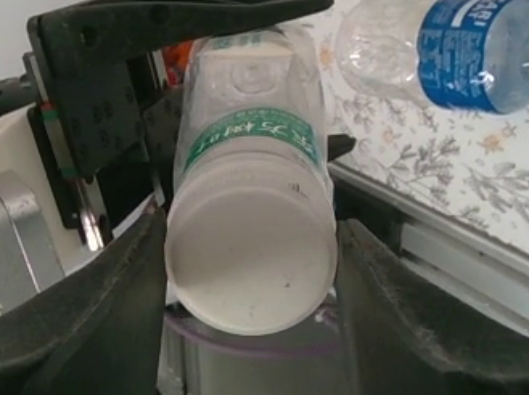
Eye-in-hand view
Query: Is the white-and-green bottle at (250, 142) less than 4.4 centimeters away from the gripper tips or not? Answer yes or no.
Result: yes
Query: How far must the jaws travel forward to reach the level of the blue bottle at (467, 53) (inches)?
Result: Approximately 6.5 inches.
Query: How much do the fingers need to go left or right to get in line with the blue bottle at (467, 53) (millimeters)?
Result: My estimate is 107 millimeters to the right.
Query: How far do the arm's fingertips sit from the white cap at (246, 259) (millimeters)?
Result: About 8 millimeters from the white cap at (246, 259).
